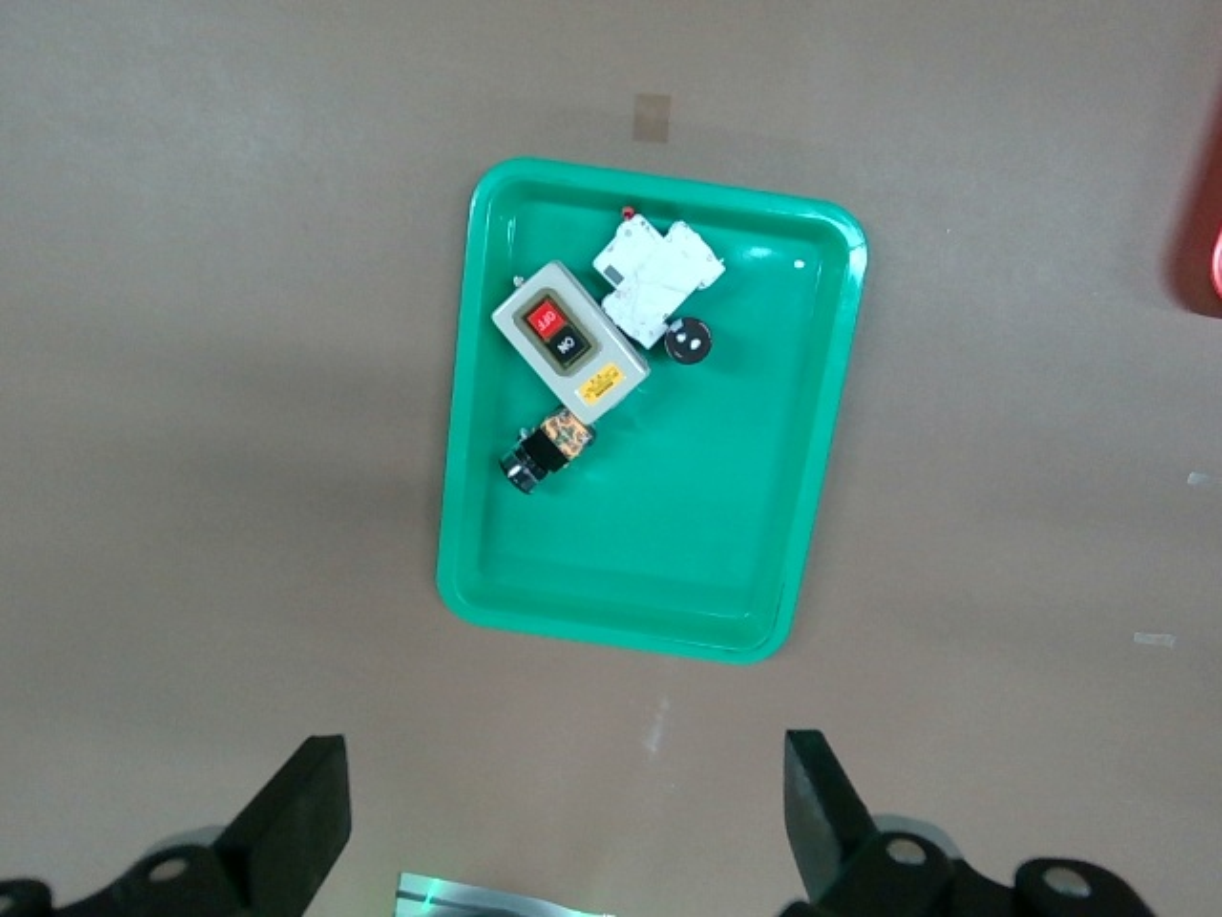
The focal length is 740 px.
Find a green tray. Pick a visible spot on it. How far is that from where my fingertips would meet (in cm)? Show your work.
Where the fingertips would meet: pixel (570, 746), depth ~ 16.4 cm
Green tray: pixel (764, 572), depth ~ 55.5 cm
Ahead = object depth - fingertip depth = 55.5 - 16.4 = 39.1 cm
Right of the fingertips ~ 12.1 cm
Down from the fingertips ~ 1.7 cm
Straight-line distance = sqrt(ahead**2 + right**2 + down**2) = sqrt(39.1**2 + 12.1**2 + 1.7**2) = 41.0 cm
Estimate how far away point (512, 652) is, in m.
0.59
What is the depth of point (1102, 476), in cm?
53.3
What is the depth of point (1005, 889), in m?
0.10
